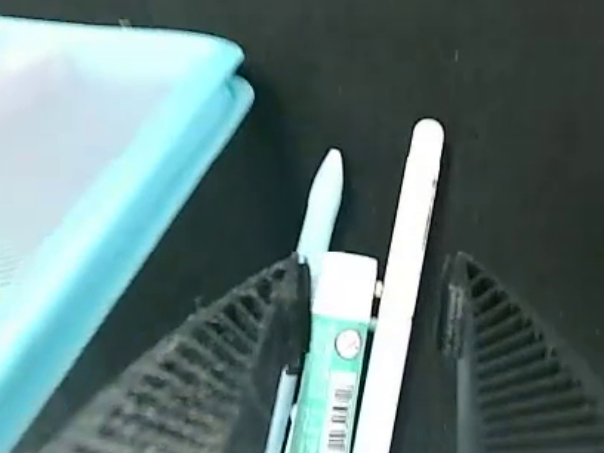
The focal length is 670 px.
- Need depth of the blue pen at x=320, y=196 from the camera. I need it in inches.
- 9.2 inches
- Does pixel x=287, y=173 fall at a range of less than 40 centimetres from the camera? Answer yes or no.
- yes
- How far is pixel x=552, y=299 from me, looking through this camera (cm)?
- 22.8 centimetres
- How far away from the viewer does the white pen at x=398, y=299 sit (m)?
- 0.223 metres
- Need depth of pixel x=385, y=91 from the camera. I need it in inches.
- 9.7 inches
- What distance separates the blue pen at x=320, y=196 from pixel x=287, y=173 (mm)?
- 21 millimetres
